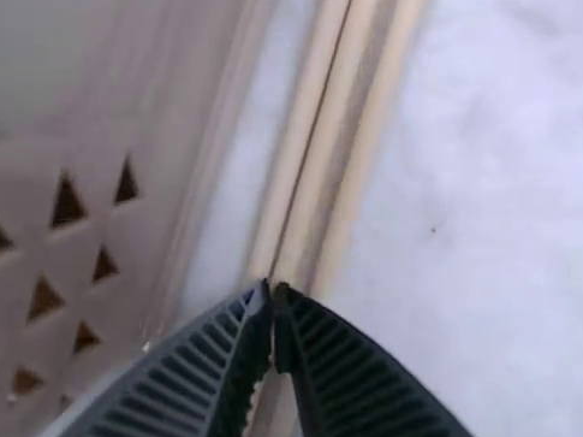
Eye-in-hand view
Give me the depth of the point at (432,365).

5 inches

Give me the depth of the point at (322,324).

4 inches

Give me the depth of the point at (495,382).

5 inches

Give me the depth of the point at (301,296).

5 inches

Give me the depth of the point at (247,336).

4 inches

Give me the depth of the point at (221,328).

4 inches

